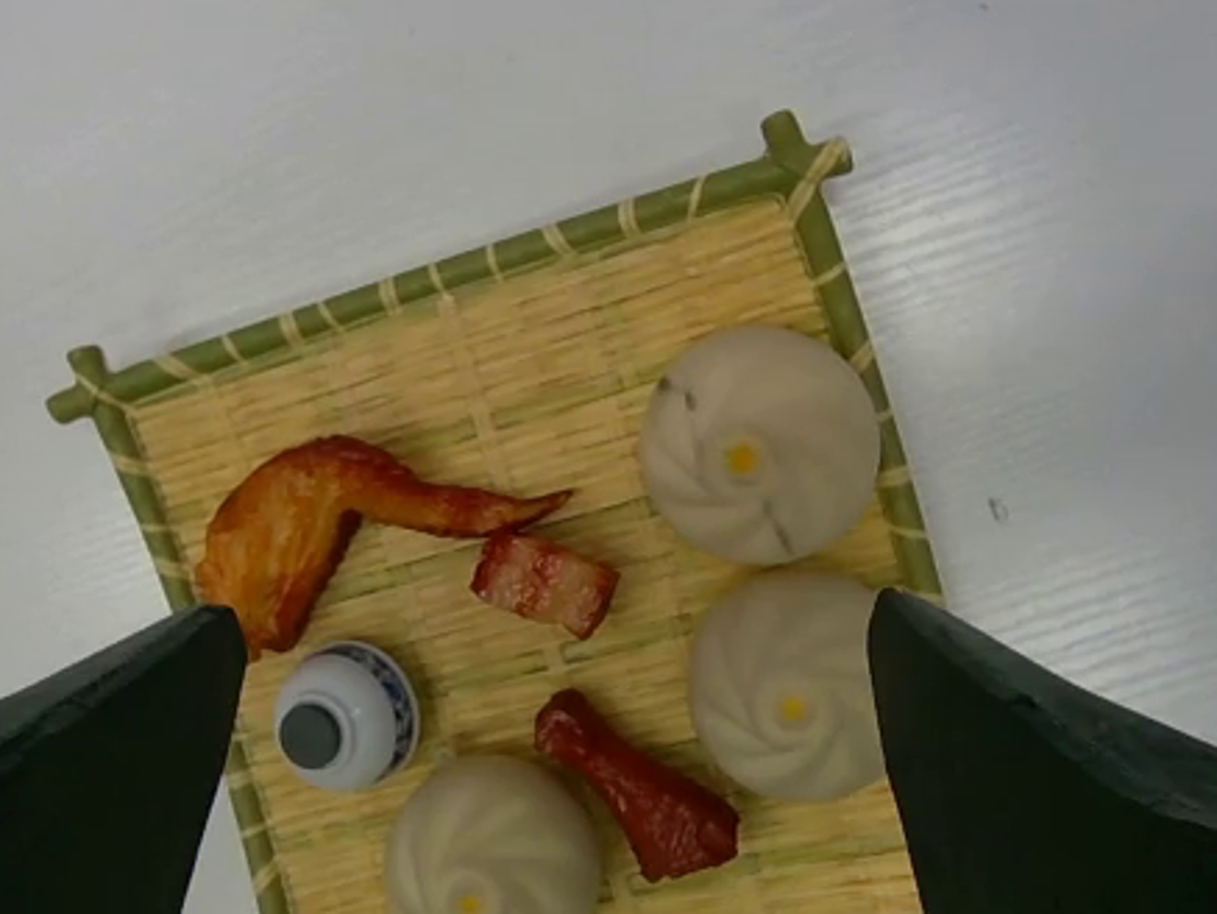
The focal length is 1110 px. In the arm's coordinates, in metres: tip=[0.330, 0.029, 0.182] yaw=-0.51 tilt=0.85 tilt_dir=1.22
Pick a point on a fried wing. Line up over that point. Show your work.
Fried wing: pixel (321, 525)
Where the gripper would land: (675, 531)
Gap right in the image ~ -0.093 m
Gap up in the image ~ 0.003 m
Image right, in the arm's axes = (cos(yaw), sin(yaw)) = (cos(-0.51), sin(-0.51)) = (0.873, -0.488)
Image up, in the arm's axes = (-sin(yaw), cos(yaw)) = (0.488, 0.873)
Move = gap right * image right + gap up * image up = -0.093 * (0.873, -0.488) + 0.003 * (0.488, 0.873) = (-0.080, 0.048) m
Target = tip + move = (0.330, 0.029) + (-0.080, 0.048) = (0.250, 0.077) m
Length of the move = sqrt((-0.080)**2 + 0.048**2) = 0.093 m
Lined up already (within 0.02 m)? 0.093 >= 0.02, so no
